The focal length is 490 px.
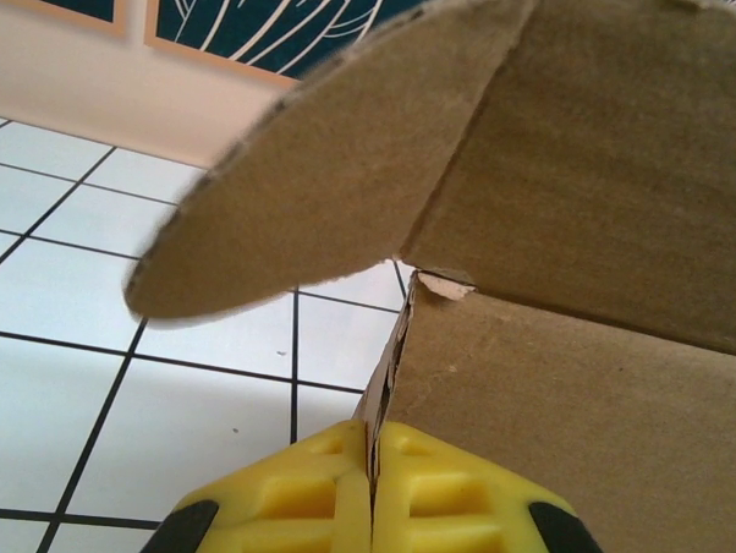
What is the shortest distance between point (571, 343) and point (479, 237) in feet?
0.092

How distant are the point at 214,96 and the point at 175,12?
8.6 cm

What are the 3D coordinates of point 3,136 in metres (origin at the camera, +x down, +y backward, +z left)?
(-0.133, -0.447, 0.346)

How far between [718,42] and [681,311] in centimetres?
4.2

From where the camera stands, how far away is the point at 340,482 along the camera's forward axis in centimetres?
7.0

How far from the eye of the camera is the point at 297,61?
51.9cm

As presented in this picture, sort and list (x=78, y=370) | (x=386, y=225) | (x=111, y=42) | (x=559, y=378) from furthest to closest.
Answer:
(x=111, y=42), (x=78, y=370), (x=559, y=378), (x=386, y=225)

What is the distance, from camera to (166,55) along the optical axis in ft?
1.643

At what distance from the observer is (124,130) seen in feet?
1.752

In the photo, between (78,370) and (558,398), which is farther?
(78,370)

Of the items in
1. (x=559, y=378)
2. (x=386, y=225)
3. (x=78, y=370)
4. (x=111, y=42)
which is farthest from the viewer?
(x=111, y=42)

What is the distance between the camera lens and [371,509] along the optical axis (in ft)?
0.210

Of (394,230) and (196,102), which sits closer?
(394,230)

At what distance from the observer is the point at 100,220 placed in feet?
1.258

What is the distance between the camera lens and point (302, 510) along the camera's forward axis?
0.073m

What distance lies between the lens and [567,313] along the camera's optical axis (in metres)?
0.076

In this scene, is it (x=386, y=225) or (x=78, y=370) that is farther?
(x=78, y=370)

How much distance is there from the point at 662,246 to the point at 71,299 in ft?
1.087

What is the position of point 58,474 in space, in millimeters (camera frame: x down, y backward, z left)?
(89, -212, 139)

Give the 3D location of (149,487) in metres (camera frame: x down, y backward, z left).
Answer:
(0.098, -0.221, 0.101)

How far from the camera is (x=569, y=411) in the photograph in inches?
3.51

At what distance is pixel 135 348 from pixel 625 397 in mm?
274
